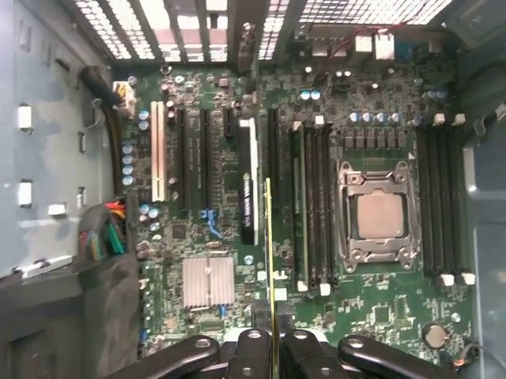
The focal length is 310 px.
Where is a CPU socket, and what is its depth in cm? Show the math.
Pixel: (378, 223)
Opposite edges: (377, 172), (378, 262)
Size in the image = √((378 - 377)² + (262 - 172)²) = 90 px
Physical size ≈ 8.3 cm
Depth = focal length · physical size / size in the image = 310 · 8.3 / 90 = 28.6 cm
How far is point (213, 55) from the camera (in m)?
0.27
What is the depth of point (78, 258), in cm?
20.0
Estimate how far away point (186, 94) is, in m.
0.28
